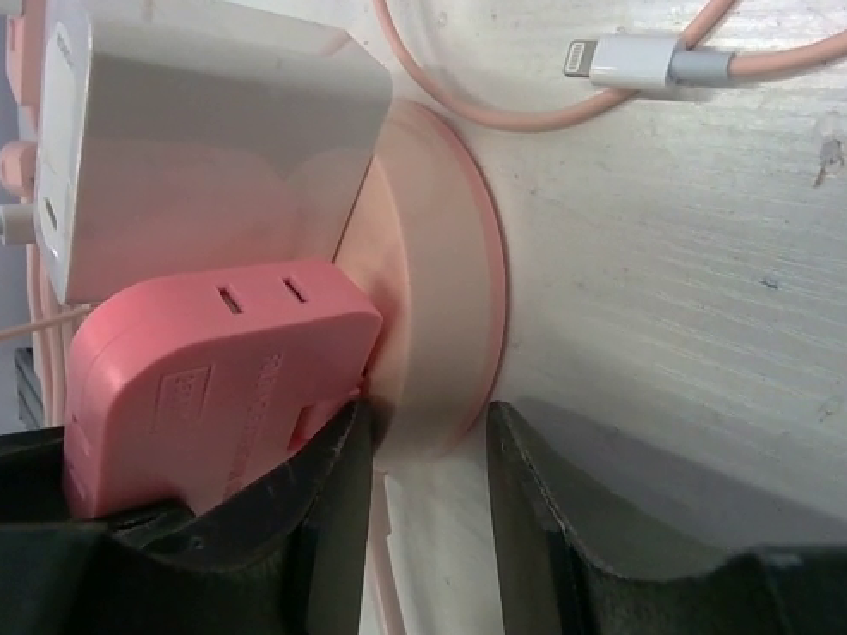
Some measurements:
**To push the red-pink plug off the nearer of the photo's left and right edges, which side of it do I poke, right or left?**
Right.

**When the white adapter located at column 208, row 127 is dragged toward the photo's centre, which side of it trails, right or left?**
Left.

